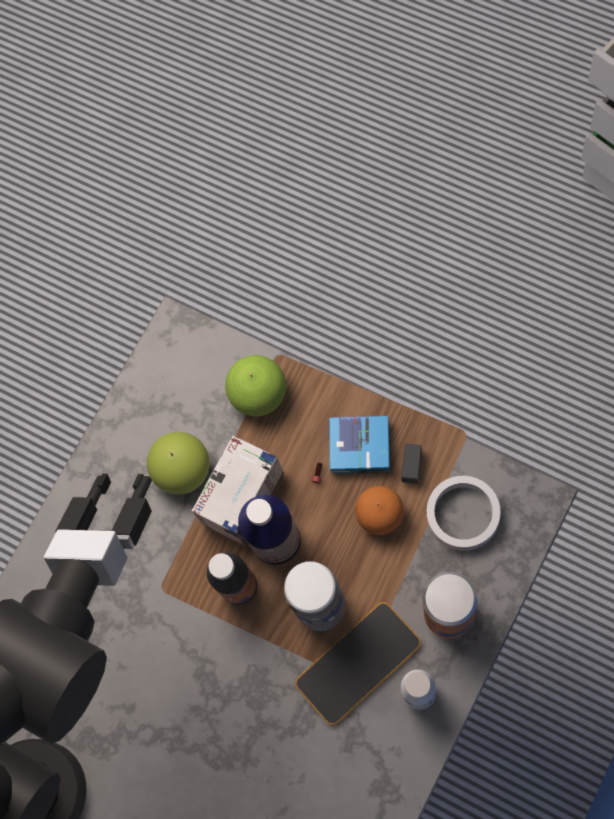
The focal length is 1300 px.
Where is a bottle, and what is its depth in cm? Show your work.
Position in the image: (232, 578)
Edges: (218, 592), (245, 564)
Span in the image = sqrt((245 - 218)**2 + (592 - 564)**2) = 39 px
Real span ~ 4.9 cm
Depth = focal length * real span / span in the image = 1300 * 4.9 / 39 = 163.3 cm
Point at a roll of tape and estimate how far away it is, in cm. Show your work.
Position in the image: (465, 484)
Edges: (463, 476), (463, 550)
Span in the image = 550 - 476 = 74 px
Real span ~ 9.9 cm
Depth = focal length * real span / span in the image = 1300 * 9.9 / 74 = 173.9 cm
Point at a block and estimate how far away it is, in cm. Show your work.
Position in the image: (411, 463)
Edges: (409, 483), (413, 444)
Span in the image = sqrt((413 - 409)**2 + (483 - 444)**2) = 39 px
Real span ~ 5.2 cm
Depth = focal length * real span / span in the image = 1300 * 5.2 / 39 = 173.3 cm
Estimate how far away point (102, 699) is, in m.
1.694
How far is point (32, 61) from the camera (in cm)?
303.1
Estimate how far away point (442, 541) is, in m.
1.696
